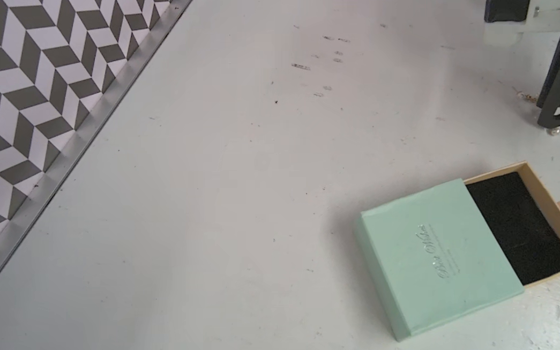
please estimate depth for point (485,171)
Use centimeters.
33.4 cm

What's the distance between point (453,95) and point (236,48) (centimeters)?
23.8 cm

Need depth of point (453,95) from the camera. Use centimeters.
37.0 cm

Point (210,36) and point (118,0): distance (centimeters)?
10.3 cm

